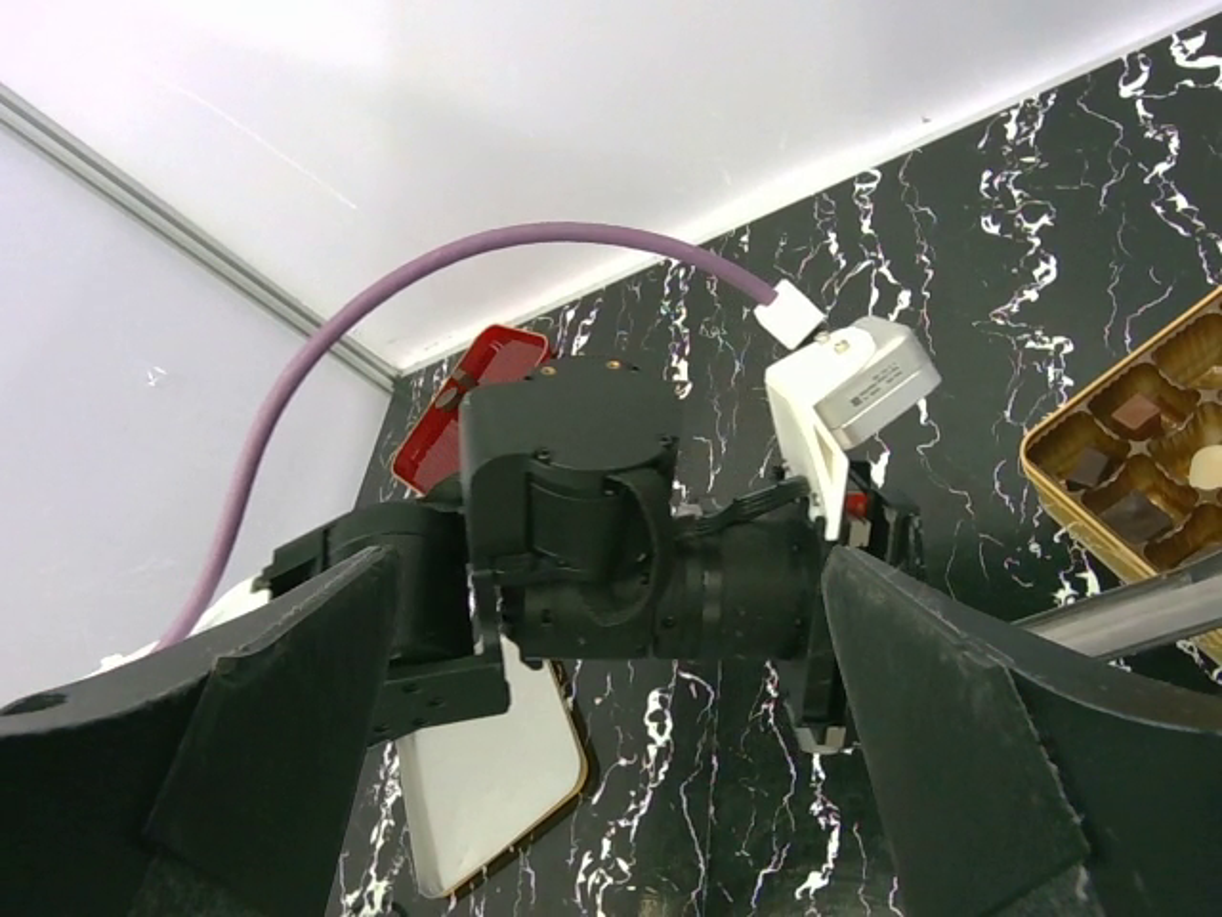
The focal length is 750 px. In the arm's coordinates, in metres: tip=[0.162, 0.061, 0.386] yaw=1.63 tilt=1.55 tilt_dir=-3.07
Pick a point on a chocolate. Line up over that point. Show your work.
Chocolate: pixel (1131, 516)
Spot straight below the gripper: (1041, 862)
Gap right in the image ≈ 0.107 m
Gap up in the image ≈ 0.155 m
Image right, in the arm's axes = (cos(yaw), sin(yaw)) = (cos(1.63), sin(1.63)) = (-0.059, 0.998)
Image up, in the arm's axes = (-sin(yaw), cos(yaw)) = (-0.998, -0.059)
Move = gap right · image right + gap up · image up = 0.107 · (-0.059, 0.998) + 0.155 · (-0.998, -0.059) = (-0.161, 0.098) m
Target = tip + move = (0.162, 0.061) + (-0.161, 0.098) = (0.001, 0.159) m
Distance to move = √((-0.161)² + 0.098²) = 0.188 m
Lined up to begin with (within 0.02 m)? 0.188 ≥ 0.02, so no
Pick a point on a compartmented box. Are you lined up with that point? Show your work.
Compartmented box: pixel (1121, 467)
Spot straight below the gripper: (1041, 862)
Gap right in the image ≈ 0.114 m
Gap up in the image ≈ 0.186 m
Image right, in the arm's axes = (cos(yaw), sin(yaw)) = (cos(1.63), sin(1.63)) = (-0.059, 0.998)
Image up, in the arm's axes = (-sin(yaw), cos(yaw)) = (-0.998, -0.059)
Move = gap right · image right + gap up · image up = 0.114 · (-0.059, 0.998) + 0.186 · (-0.998, -0.059) = (-0.192, 0.103) m
Target = tip + move = (0.162, 0.061) + (-0.192, 0.103) = (-0.030, 0.164) m
Distance to move = √((-0.192)² + 0.103²) = 0.218 m
Lined up (within 0.02 m)? 0.218 ≥ 0.02, so no
